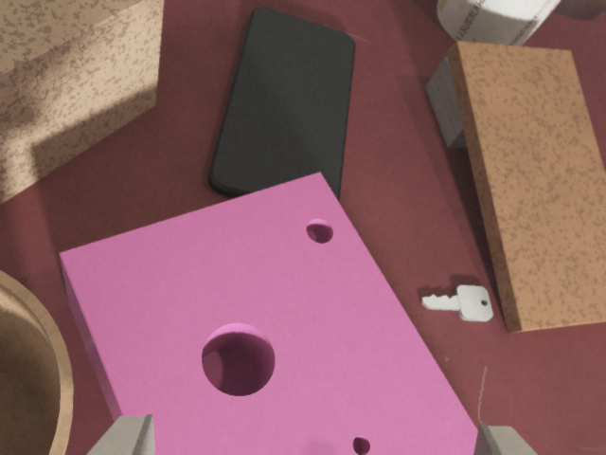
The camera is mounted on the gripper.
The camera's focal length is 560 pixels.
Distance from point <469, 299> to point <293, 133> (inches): 5.1
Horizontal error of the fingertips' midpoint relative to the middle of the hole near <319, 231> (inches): 3.6
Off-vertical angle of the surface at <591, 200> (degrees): 77
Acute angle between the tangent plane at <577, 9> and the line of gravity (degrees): 7
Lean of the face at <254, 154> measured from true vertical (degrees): 90
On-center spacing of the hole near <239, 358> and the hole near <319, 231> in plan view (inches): 2.6
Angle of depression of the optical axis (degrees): 56
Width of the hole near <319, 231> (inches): 0.5
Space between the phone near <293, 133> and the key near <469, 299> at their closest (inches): 2.5
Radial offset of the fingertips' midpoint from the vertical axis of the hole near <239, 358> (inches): 1.4
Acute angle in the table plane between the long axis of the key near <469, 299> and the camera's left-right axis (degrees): 4
